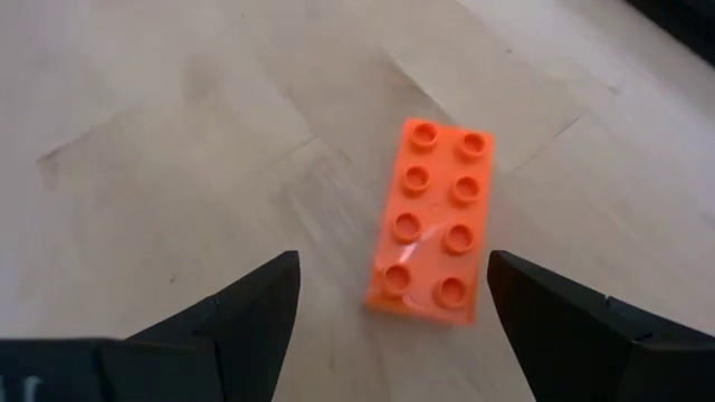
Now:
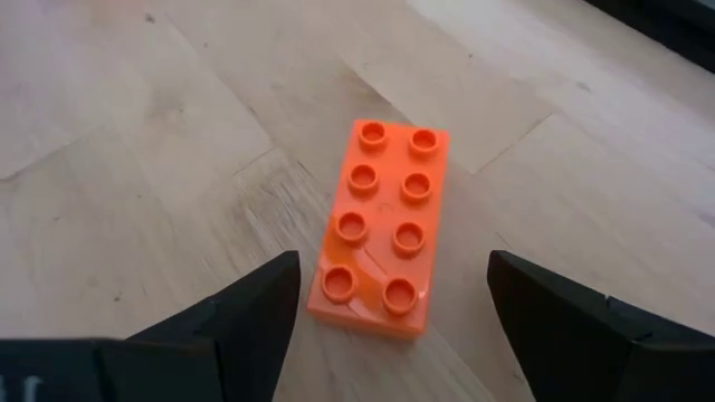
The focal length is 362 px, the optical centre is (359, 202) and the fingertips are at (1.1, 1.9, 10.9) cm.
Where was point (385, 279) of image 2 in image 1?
[438, 277]
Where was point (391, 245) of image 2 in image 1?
[443, 244]
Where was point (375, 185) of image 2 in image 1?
[428, 187]
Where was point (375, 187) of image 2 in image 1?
[428, 188]
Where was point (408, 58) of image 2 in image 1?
[447, 50]
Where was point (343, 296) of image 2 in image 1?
[398, 292]
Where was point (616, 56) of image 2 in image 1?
[643, 56]
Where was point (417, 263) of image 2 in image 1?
[466, 262]
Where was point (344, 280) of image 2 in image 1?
[399, 277]
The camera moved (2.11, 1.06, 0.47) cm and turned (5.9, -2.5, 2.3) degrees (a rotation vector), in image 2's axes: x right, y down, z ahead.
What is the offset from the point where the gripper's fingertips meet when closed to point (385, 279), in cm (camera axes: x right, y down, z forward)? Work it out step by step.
Same point in image 1: (438, 277)
Lens distortion: small
Without the rotation = (438, 277) rotated by (-5.9, 2.5, -2.3) degrees = (461, 314)
Disparity in x = 461 - 385 = 76 px
Pixels from centre = 461 - 359 = 102 px
Depth = (focal length × move right - pixels from centre × move ahead) / disparity = (362 × 2.11 - 102 × 0.47) / 76 = (763.82 - 47.94) / 76 = 715.88 / 76 = 9.4 cm
Right of the camera = (x - centre x) × depth / focal length = (385 - 359) × 9.4 / 362 = 0.7 cm
Down from the camera = (y - centre y) × depth / focal length = (279 - 202) × 9.4 / 362 = 2.0 cm
Offset = (right, down, depth) - fingertips = (0.7, 2.0, 9.4) - (1.1, 1.9, 10.9) = (-0.4, 0.1, -1.5) cm
Is that point where the fingertips would close? yes
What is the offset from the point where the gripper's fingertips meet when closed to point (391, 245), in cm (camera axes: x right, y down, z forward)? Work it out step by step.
Same point in image 1: (443, 244)
Lens distortion: small
Without the rotation = (443, 244) rotated by (-5.9, 2.5, -2.3) degrees = (464, 279)
Disparity in x = 464 - 391 = 73 px
Pixels from centre = 464 - 359 = 105 px
Depth = (focal length × move right - pixels from centre × move ahead) / disparity = (362 × 2.11 - 105 × 0.47) / 73 = (763.82 - 49.35) / 73 = 714.47 / 73 = 9.8 cm
Right of the camera = (x - centre x) × depth / focal length = (391 - 359) × 9.8 / 362 = 0.9 cm
Down from the camera = (y - centre y) × depth / focal length = (245 - 202) × 9.8 / 362 = 1.2 cm
Offset = (right, down, depth) - fingertips = (0.9, 1.2, 9.8) - (1.1, 1.9, 10.9) = (-0.2, -0.7, -1.1) cm
Is that point where the fingertips would close? maybe
